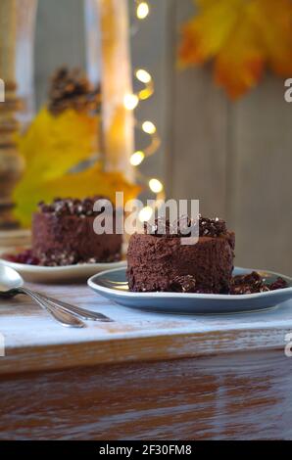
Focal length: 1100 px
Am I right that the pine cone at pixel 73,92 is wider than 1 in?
yes
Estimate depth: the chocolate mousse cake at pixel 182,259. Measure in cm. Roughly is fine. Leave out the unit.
69
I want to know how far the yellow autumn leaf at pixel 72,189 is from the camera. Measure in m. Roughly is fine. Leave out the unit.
1.33
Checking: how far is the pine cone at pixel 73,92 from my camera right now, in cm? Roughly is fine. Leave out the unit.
141
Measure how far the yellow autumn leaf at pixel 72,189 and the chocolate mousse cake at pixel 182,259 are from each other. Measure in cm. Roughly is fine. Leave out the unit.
66
